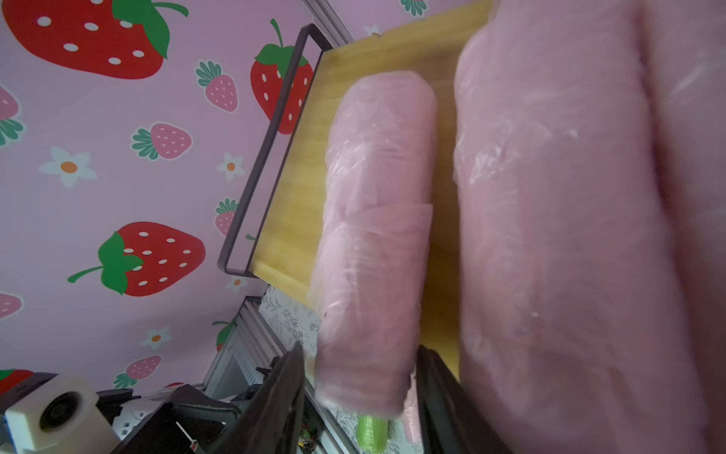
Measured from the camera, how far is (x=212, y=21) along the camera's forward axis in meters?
0.49

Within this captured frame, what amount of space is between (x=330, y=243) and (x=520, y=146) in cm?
7.8

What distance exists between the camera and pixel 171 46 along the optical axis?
46.3 cm

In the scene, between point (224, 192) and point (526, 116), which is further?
point (224, 192)

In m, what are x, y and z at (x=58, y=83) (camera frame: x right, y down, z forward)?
(-0.462, -0.199, 0.392)

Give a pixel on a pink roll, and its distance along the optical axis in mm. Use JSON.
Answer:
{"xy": [377, 219], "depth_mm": 110}

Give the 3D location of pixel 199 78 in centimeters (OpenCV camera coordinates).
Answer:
(-31.5, -26.7, 50.7)

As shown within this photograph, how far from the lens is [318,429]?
51.8cm

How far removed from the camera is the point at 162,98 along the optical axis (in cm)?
48.0

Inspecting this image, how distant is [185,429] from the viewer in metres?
0.23

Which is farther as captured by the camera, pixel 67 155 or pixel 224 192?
pixel 224 192

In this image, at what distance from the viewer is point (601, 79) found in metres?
0.07

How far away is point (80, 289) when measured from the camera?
0.50m

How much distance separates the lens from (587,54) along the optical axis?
0.08 meters

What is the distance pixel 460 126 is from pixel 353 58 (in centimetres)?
14.5

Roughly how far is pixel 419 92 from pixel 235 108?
1.873 feet

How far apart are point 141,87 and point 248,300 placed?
1.775ft

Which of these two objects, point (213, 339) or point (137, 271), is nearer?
point (137, 271)
